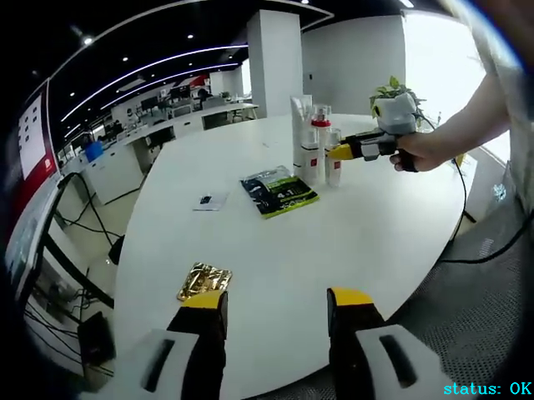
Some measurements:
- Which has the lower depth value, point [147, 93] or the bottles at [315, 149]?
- the bottles at [315, 149]
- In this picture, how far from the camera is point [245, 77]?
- 4459 mm
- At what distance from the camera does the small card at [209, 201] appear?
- 347 mm
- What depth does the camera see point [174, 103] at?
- 2898 mm
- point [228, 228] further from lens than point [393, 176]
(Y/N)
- N
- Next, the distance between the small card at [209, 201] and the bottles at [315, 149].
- 238 mm
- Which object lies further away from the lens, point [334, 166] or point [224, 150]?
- point [224, 150]
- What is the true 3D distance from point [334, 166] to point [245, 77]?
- 6013 mm
